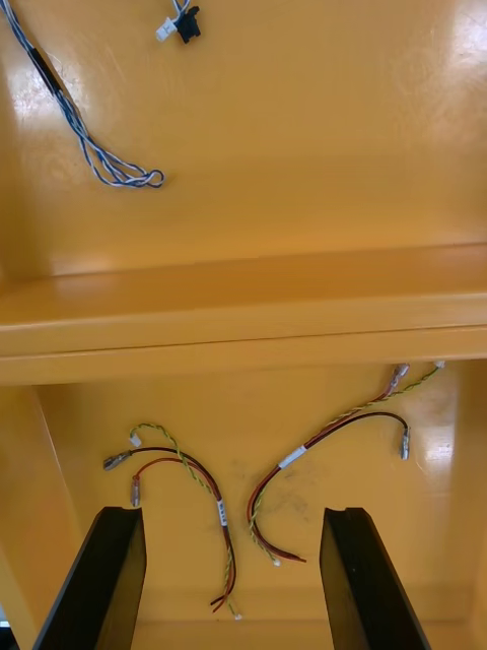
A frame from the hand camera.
As for the spot at pixel column 213, row 318 and the spot at pixel column 185, row 100, the farther away is the spot at pixel column 185, row 100.
The camera sees the spot at pixel column 46, row 152 at a depth of 20.4 cm.
A string stretched from the spot at pixel column 89, row 380 to the spot at pixel column 48, row 61 would measure 15.2 cm.
Measured from the camera, the spot at pixel column 48, row 61 is 18.8 cm away.
From the camera's viewpoint, the closer of the spot at pixel column 362, row 25 and the spot at pixel column 47, row 479 is the spot at pixel column 362, row 25.
The distance between the lens and the spot at pixel column 89, row 380 is 17.9 cm.
